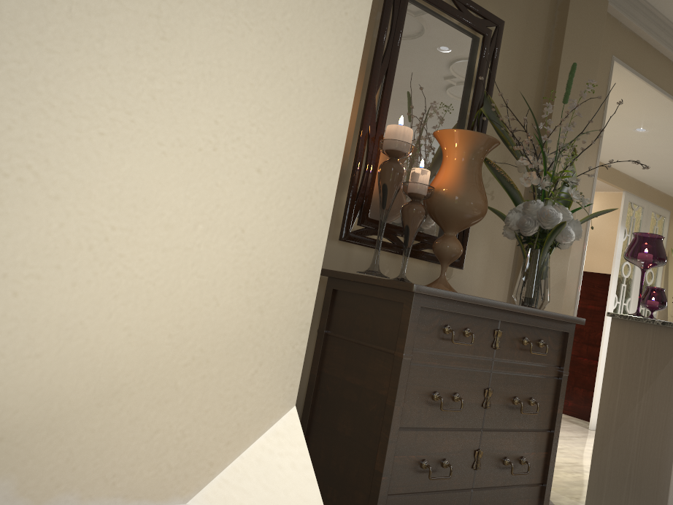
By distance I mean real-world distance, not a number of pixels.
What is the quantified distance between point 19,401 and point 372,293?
4.89 feet

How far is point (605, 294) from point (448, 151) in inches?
161

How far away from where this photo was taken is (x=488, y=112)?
244 centimetres

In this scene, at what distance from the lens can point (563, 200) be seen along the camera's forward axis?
2.26 m

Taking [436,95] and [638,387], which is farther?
[638,387]

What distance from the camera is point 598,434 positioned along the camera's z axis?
2964mm

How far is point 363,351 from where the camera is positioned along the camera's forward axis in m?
1.85

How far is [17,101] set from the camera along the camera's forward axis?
0.37 m

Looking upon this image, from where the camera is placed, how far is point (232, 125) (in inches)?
17.8

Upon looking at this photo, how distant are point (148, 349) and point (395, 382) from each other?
4.41 feet

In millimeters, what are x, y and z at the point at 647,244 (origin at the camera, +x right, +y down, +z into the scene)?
(1400, -35, 2898)

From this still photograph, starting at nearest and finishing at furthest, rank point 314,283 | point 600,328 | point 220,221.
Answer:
point 220,221, point 314,283, point 600,328

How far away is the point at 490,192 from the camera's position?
2563mm

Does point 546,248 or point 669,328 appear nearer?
point 546,248

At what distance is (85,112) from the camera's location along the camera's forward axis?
39cm

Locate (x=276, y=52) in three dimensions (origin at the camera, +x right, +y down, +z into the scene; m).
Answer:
(-0.04, -0.15, 0.47)

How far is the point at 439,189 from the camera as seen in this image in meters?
2.08

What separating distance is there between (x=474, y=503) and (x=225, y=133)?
178cm

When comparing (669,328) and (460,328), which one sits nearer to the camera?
(460,328)

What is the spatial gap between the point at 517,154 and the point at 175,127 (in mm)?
2105

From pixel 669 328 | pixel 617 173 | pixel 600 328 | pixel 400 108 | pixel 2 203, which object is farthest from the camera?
pixel 600 328

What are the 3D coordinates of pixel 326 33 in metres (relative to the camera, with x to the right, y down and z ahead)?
(-0.01, -0.17, 0.50)

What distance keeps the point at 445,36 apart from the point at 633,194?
3630mm
